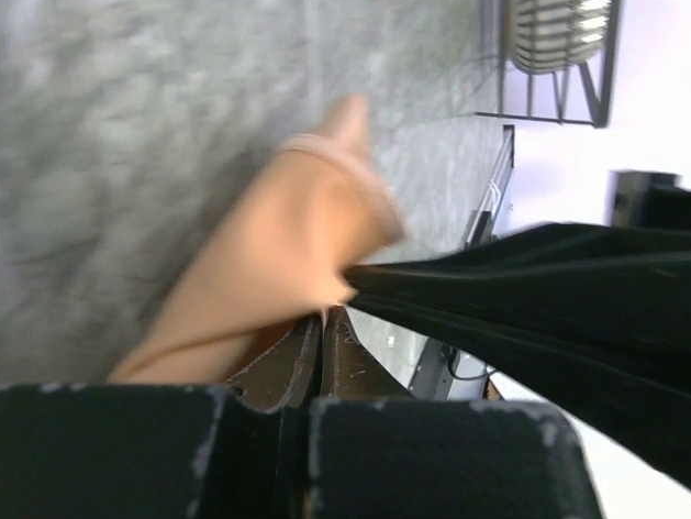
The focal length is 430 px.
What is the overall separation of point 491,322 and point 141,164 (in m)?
0.100

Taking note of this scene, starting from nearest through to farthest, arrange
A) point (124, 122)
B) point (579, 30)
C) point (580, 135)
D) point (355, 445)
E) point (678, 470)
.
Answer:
point (355, 445) < point (678, 470) < point (124, 122) < point (579, 30) < point (580, 135)

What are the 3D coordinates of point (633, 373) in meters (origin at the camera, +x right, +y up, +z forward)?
(0.059, -0.023, 0.088)

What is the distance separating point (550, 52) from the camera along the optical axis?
0.369 metres

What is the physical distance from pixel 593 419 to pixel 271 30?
0.505 ft

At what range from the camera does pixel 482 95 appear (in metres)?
0.463

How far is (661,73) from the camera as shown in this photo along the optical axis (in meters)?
0.534

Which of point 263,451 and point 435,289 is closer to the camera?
point 263,451

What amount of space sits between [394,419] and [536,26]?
41.9 cm

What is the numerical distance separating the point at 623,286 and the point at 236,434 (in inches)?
3.25

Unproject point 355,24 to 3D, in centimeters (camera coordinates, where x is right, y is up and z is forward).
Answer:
(0.5, 11.2, 20.4)

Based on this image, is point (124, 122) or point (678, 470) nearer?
point (678, 470)

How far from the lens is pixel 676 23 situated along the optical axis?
19.57 inches

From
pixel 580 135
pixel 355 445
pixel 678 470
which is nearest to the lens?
pixel 355 445

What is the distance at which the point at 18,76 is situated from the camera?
0.087 metres

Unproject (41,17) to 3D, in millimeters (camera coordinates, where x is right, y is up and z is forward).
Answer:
(-64, 51, 90)

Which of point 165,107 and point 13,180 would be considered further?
point 165,107

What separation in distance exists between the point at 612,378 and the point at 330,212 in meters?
0.081

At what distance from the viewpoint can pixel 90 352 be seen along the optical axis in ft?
0.356

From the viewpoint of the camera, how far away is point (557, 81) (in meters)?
0.414

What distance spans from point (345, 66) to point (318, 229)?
11.2 cm

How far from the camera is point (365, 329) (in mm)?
263

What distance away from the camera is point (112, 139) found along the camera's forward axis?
0.107 metres
